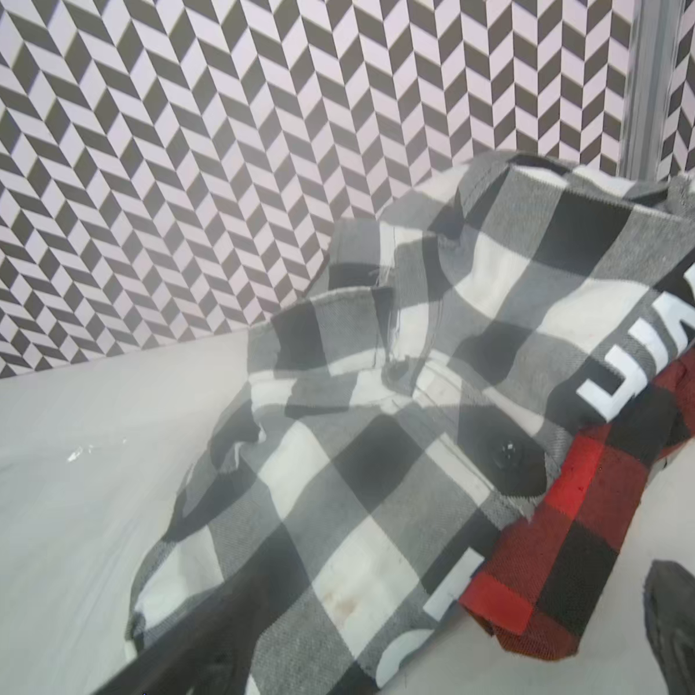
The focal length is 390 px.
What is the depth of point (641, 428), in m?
0.194
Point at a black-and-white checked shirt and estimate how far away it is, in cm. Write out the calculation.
Pixel: (524, 288)
Opposite edges: (314, 294), (540, 498)
Span in pixels = sqrt((540 - 314)^2 + (498 - 294)^2) = 304 px
Real span: about 16.8 cm
Distance = focal length * real span / span in pixels = 390 * 16.8 / 304 = 21.6 cm
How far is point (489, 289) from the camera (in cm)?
23.2
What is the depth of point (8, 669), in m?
0.206
